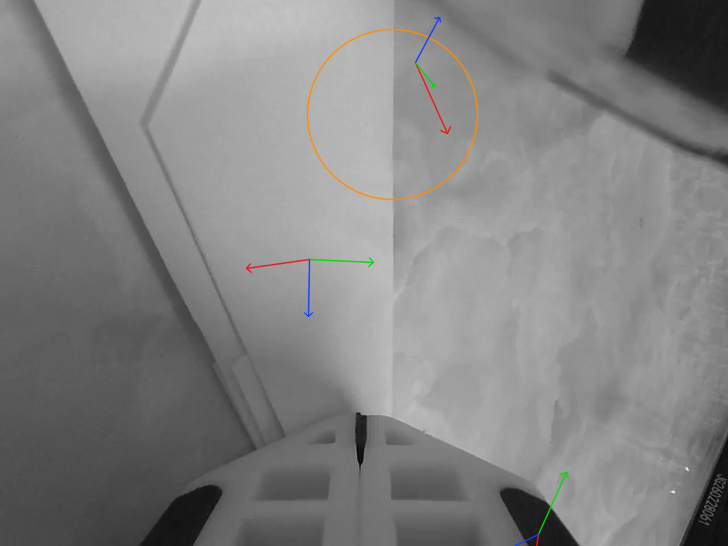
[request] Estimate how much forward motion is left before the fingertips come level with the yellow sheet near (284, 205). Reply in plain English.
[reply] Something like 0.9 cm.
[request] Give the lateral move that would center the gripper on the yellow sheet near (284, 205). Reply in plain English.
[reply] Roughly 1.4 cm to the left.
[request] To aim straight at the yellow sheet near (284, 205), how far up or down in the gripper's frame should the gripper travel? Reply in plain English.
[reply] Just 4.8 cm up.
